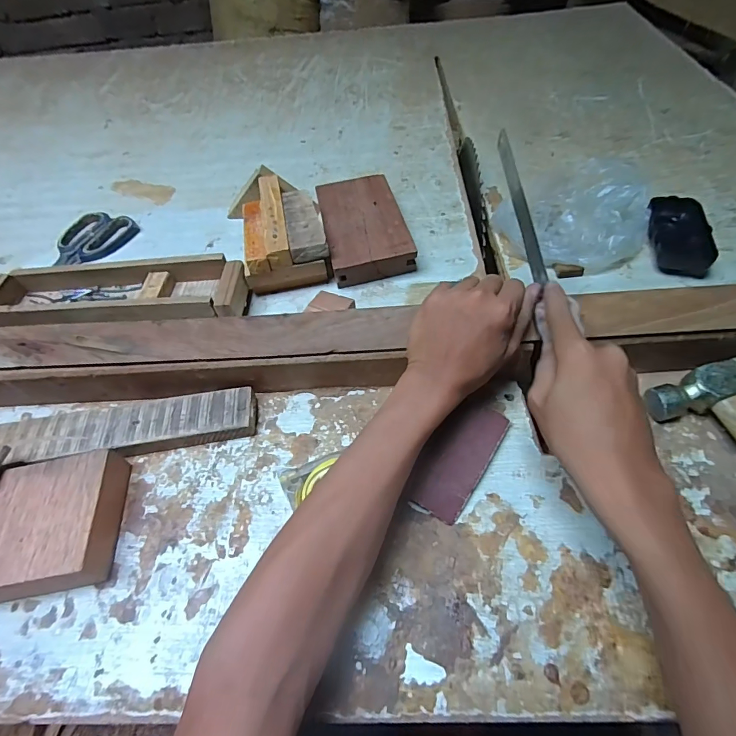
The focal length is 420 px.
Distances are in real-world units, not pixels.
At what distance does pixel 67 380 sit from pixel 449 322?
0.339 meters

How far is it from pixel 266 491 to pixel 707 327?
1.234ft

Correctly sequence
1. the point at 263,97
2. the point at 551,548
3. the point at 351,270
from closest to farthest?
the point at 551,548
the point at 351,270
the point at 263,97

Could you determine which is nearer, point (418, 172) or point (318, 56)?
point (418, 172)

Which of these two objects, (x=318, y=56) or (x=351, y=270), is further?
(x=318, y=56)

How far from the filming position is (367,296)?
46.1 centimetres

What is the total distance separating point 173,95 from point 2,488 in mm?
799

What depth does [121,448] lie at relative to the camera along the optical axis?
35.2 cm

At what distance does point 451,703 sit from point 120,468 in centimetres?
29.3

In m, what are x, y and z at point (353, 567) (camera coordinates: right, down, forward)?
(-0.008, 0.112, 0.238)

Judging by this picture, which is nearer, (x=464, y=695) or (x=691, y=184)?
(x=464, y=695)

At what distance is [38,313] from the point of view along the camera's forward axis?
423mm

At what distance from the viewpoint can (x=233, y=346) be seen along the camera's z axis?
1.172ft

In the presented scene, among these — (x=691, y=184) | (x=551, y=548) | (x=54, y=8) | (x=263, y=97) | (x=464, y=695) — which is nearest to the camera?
(x=464, y=695)

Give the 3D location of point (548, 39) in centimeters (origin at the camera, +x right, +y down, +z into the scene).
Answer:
(36.2, -65.8, 83.5)

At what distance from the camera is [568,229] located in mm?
474

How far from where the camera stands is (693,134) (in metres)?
0.598

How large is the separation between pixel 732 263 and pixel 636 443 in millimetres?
354

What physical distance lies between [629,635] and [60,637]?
14.80 inches

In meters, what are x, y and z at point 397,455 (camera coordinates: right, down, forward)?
(0.019, 0.056, 0.272)

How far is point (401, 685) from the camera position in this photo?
0.260 meters

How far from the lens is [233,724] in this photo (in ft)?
0.587

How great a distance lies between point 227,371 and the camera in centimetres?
36.9
